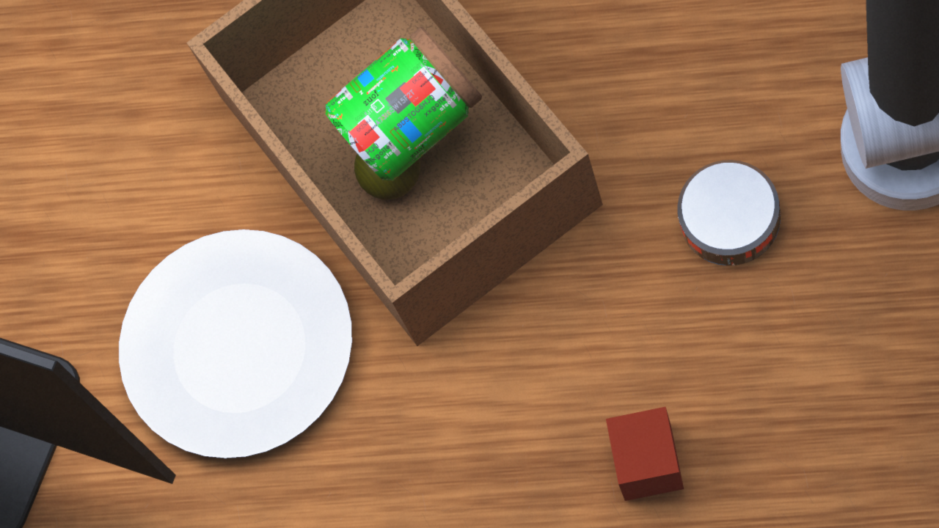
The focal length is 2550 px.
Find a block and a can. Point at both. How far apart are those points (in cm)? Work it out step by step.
Block: pixel (644, 454), depth ≈ 204.9 cm
Can: pixel (729, 213), depth ≈ 212.7 cm
Gap across the image ≈ 21.0 cm
Depth gap = 212.7 - 204.9 = 7.8 cm
Straight-line distance = sqrt(gap across the image^2 + depth gap^2) = sqrt(21.0^2 + 7.8^2) = 22.4 cm
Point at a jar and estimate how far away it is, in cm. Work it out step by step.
Pixel: (402, 104)
Opposite edges: (353, 147), (452, 61)
Apparent span = sqrt((452 - 353)^2 + (147 - 61)^2) = 131 px
True span ≈ 10.7 cm
Distance = focal length * true span / apparent span = 2550 * 10.7 / 131 = 208.3 cm
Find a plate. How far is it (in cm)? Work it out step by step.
Pixel: (235, 343)
Opposite edges: (147, 423), (323, 264)
Apparent span = sqrt((323 - 147)^2 + (423 - 264)^2) = 237 px
True span ≈ 20.2 cm
Distance = focal length * true span / apparent span = 2550 * 20.2 / 237 = 217.3 cm
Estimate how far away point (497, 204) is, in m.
2.195
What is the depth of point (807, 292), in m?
2.131
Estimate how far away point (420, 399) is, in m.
2.152
